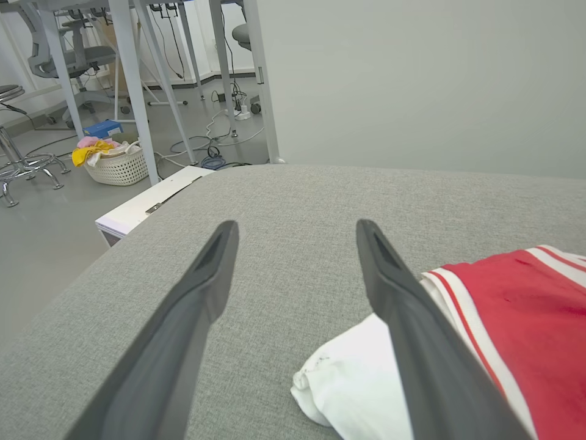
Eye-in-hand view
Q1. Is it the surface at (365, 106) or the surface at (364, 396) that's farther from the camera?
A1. The surface at (365, 106).

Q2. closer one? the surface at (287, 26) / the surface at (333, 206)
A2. The surface at (333, 206).

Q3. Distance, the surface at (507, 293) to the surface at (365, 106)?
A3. 18.9 in.

